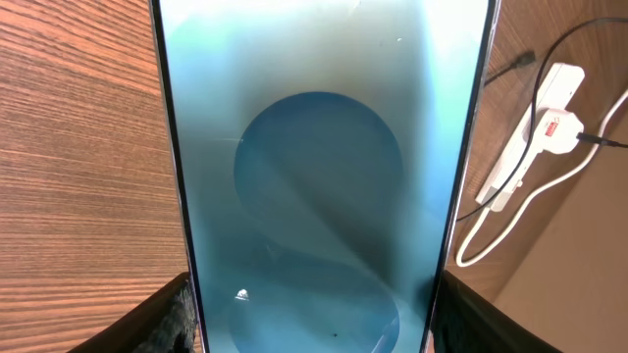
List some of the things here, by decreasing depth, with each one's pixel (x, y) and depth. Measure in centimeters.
white power strip: [561, 81]; 38.9 cm
black cable: [588, 138]; 38.3 cm
black cable: [527, 58]; 35.8 cm

